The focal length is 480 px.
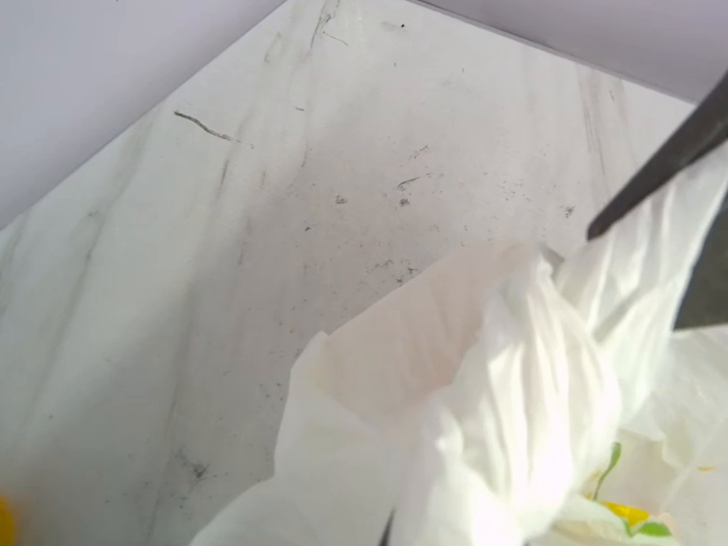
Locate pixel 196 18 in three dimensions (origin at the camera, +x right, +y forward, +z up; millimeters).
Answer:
(-168, 527, 250)

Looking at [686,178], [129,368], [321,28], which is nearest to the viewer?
[686,178]

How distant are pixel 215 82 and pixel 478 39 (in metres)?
0.288

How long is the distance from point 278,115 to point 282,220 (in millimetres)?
120

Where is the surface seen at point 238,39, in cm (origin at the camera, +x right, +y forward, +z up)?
(-13.3, 55.4, 24.5)

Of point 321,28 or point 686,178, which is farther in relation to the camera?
point 321,28

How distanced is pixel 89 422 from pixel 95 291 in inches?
3.75

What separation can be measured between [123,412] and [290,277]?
0.134m

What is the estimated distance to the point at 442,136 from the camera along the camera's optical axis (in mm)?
454

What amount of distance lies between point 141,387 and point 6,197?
0.219 metres

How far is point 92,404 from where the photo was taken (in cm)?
37.1

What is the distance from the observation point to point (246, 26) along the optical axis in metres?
0.584

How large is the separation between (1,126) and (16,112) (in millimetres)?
15

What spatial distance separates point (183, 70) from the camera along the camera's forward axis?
54.3 cm

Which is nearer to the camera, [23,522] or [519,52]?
[23,522]

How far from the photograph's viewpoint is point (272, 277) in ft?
1.317

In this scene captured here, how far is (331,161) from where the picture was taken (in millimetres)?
454

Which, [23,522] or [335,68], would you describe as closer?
[23,522]

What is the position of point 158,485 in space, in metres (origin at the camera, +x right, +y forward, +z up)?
(-0.121, 0.340, -0.120)

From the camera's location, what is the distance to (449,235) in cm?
40.0

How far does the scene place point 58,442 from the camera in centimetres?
36.1

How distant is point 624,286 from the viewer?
0.227ft

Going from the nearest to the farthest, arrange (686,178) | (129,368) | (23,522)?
(686,178), (23,522), (129,368)
